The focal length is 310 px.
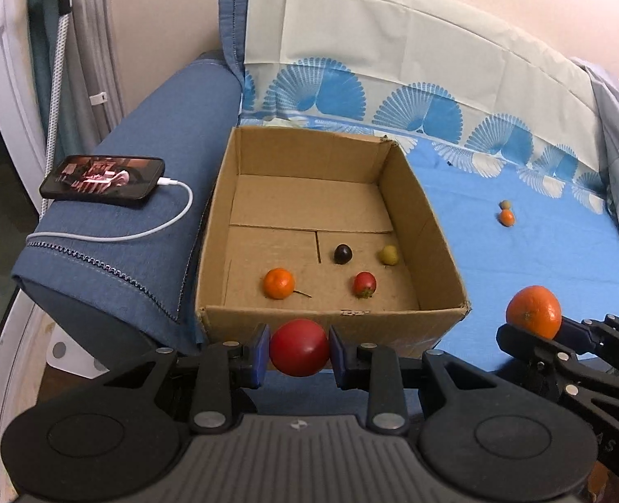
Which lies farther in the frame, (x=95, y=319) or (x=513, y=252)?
(x=513, y=252)

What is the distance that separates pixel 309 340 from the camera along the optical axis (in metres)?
0.129

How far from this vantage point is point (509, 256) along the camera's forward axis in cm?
53.4

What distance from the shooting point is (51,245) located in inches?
8.74

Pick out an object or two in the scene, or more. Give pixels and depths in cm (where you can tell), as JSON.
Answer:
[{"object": "yellow-green fruit", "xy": [390, 255], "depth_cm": 43.4}, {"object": "red tomato", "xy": [298, 347], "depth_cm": 12.7}, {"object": "small red fruit", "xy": [364, 284], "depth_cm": 38.8}, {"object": "white cable", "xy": [145, 231]}, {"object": "phone", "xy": [102, 181], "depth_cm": 28.1}, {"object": "open cardboard box", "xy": [333, 317], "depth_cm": 27.1}]

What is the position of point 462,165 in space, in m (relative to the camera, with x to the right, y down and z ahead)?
(0.412, -0.233, 0.723)

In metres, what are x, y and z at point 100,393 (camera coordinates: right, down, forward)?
(-0.054, 0.036, 0.058)

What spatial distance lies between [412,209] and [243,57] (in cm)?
55.6

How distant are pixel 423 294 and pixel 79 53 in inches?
36.48

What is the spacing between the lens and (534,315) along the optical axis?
0.451 feet

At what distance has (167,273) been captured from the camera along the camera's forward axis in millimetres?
301

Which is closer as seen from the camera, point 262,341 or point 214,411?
point 214,411

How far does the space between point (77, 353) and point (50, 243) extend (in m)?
0.622

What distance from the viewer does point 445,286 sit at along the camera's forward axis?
33.8cm

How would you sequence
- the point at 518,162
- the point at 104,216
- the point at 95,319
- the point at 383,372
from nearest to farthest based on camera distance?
the point at 383,372 < the point at 95,319 < the point at 104,216 < the point at 518,162

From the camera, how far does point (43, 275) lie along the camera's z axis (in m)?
0.206

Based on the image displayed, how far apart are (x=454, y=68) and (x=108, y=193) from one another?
835 millimetres

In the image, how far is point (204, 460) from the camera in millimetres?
45
